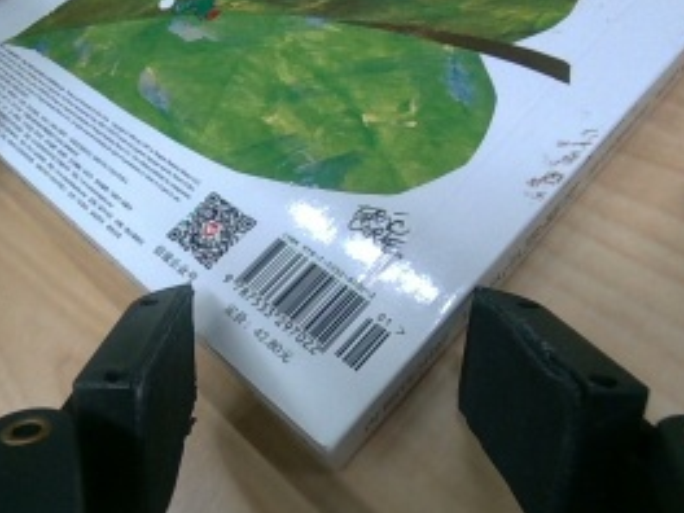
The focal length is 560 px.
Question: To keep the QR code from colliding with the book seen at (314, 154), which sideways direction in the image should it not be moved, right or left?
Answer: right

Question: To widen the gap between the QR code and the book, which way in the picture should the QR code be slid, right or left?
Answer: left

Question: Sorting by position in the frame with the highest in the image listed first, which of the book or the barcode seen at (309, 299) comes first?
Answer: the book

